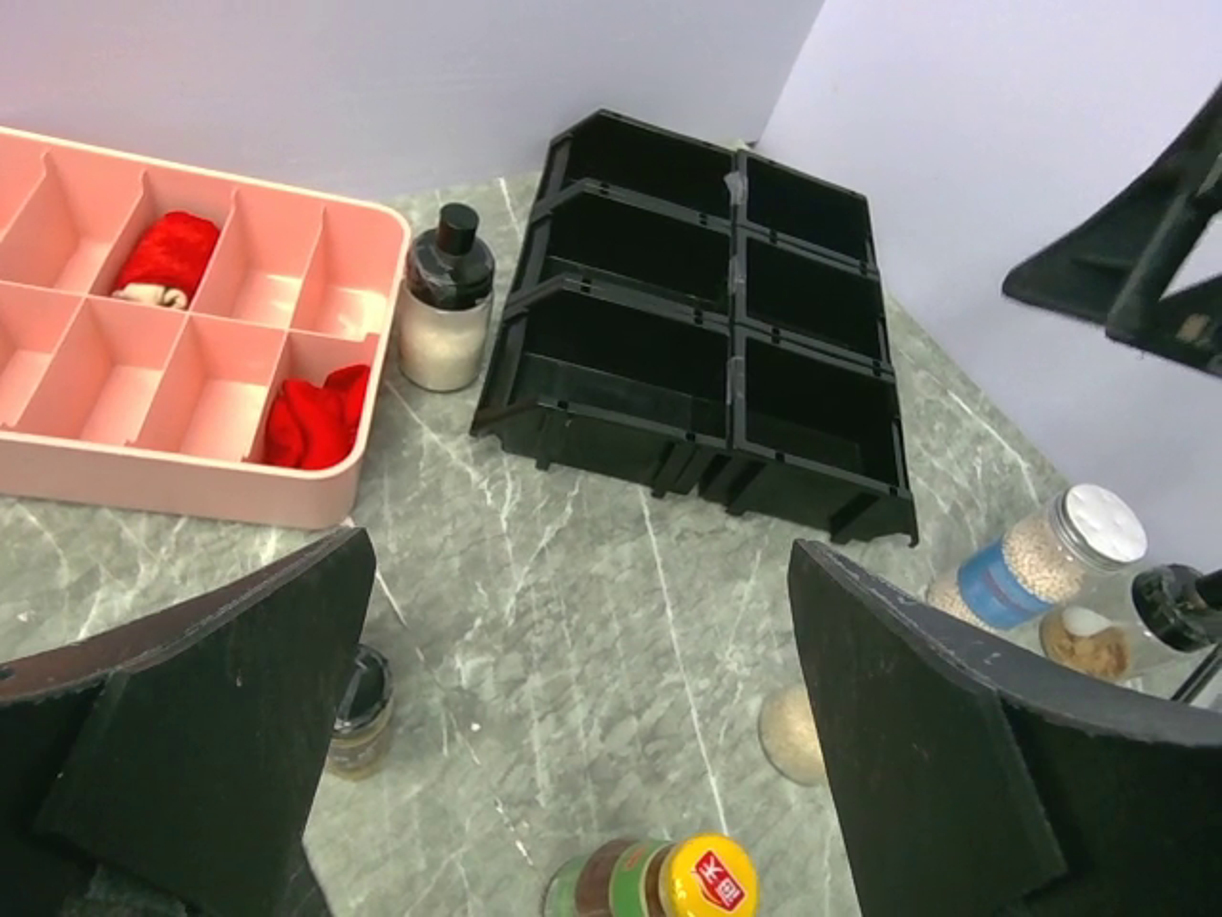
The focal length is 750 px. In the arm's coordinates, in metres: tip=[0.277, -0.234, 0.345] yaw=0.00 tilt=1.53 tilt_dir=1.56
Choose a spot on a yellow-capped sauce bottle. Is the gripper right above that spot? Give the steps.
Yellow-capped sauce bottle: at (697, 877)
Going straight down, the gripper lands at: (434, 844)
Offset right in the picture ~ 0.077 m
Offset up in the picture ~ -0.036 m
Picture right, in the arm's axes = (cos(yaw), sin(yaw)) = (cos(0.00), sin(0.00)) = (1.000, 0.000)
Picture up, in the arm's axes = (-sin(yaw), cos(yaw)) = (0.000, 1.000)
Move = offset right * picture right + offset up * picture up = 0.077 * (1.000, 0.000) + (-0.036) * (0.000, 1.000) = (0.077, -0.036) m
Goal = tip + move = (0.277, -0.234) + (0.077, -0.036) = (0.354, -0.270) m
Length of the move = sqrt(0.077**2 + (-0.036)**2) = 0.085 m
Lined up (within 0.02 m)? 0.085 >= 0.02, so no
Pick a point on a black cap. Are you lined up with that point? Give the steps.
Black cap: at (461, 220)
Going straight down, the gripper lands at: (434, 844)
Offset right in the picture ~ -0.046 m, after correcting for the viewing angle (in raw pixels, the point is right of the landing spot)
Offset up in the picture ~ 0.327 m
Picture right, in the arm's axes = (cos(yaw), sin(yaw)) = (cos(0.00), sin(0.00)) = (1.000, 0.000)
Picture up, in the arm's axes = (-sin(yaw), cos(yaw)) = (0.000, 1.000)
Move = offset right * picture right + offset up * picture up = -0.046 * (1.000, 0.000) + 0.327 * (0.000, 1.000) = (-0.046, 0.327) m
Goal = tip + move = (0.277, -0.234) + (-0.046, 0.327) = (0.231, 0.093) m
Length of the move = sqrt((-0.046)**2 + 0.327**2) = 0.330 m
Lined up (within 0.02 m)? 0.330 >= 0.02, so no
